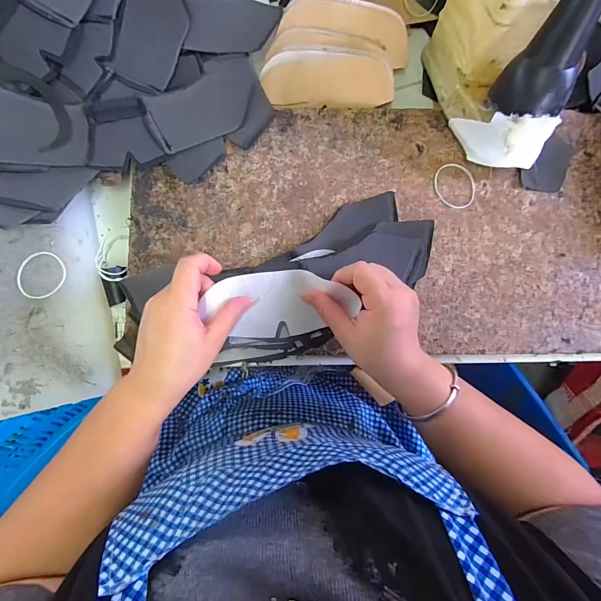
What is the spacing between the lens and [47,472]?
257 mm

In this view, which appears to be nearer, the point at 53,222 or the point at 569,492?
the point at 569,492

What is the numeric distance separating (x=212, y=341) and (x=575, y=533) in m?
0.29

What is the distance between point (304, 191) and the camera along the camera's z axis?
0.40 m

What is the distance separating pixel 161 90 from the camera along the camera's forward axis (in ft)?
1.27

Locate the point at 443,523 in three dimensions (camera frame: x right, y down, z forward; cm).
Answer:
(8.3, 13.1, 20.5)

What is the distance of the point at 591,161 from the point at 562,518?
407 mm

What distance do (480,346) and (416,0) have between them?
18.17 inches

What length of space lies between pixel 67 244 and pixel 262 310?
0.23 m

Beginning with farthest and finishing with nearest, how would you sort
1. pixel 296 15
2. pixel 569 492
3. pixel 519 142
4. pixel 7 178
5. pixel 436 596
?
pixel 296 15 > pixel 519 142 > pixel 7 178 > pixel 569 492 > pixel 436 596

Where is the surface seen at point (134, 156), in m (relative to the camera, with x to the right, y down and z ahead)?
(-0.189, -0.163, 0.372)

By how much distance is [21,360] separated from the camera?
13.34 inches

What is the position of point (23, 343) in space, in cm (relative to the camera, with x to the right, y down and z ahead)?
(-29.5, 4.6, 34.1)

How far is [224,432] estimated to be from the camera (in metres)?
0.39

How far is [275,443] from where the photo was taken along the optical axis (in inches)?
10.55

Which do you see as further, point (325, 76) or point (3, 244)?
point (325, 76)

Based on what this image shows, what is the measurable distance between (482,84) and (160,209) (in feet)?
1.27

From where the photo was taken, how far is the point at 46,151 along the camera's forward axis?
346mm

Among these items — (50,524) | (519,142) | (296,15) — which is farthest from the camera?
(296,15)

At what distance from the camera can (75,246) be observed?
36.1 centimetres

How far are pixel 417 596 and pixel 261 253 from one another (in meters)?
0.31

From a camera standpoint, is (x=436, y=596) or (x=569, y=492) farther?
(x=569, y=492)

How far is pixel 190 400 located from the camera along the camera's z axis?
17.23 inches
